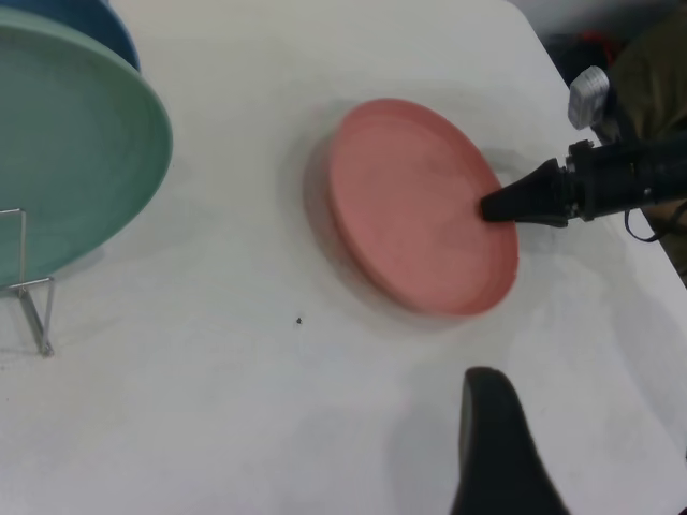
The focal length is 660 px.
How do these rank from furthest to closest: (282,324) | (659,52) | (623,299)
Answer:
1. (659,52)
2. (623,299)
3. (282,324)

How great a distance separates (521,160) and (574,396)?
0.216m

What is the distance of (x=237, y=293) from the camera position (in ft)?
1.292

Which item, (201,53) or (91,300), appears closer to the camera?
(91,300)

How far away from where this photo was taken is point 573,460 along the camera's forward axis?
1.541 feet

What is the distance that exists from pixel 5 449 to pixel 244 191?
202mm

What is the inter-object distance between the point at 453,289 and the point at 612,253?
199mm

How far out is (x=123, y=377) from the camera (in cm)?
34.3

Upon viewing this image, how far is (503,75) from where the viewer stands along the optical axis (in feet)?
2.097

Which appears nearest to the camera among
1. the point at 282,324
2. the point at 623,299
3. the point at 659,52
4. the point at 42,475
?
the point at 42,475

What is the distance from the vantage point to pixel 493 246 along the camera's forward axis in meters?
0.525

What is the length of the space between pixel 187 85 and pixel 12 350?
215 mm

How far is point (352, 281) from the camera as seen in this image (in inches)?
17.42

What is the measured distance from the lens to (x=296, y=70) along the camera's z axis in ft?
1.641

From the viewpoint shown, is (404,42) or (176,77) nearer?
(176,77)

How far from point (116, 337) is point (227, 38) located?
25.1cm

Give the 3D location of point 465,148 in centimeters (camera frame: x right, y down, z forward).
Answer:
(9.5, -9.7, 54.5)

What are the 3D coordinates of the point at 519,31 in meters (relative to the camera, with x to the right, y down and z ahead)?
(0.176, -0.245, 0.695)

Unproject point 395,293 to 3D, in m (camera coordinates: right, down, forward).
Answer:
(0.030, 0.019, 0.443)

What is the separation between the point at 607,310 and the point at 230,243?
1.096 feet

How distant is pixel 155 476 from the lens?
32.9cm

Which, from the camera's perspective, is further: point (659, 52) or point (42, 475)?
point (659, 52)

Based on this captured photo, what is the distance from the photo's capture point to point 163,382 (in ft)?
1.150
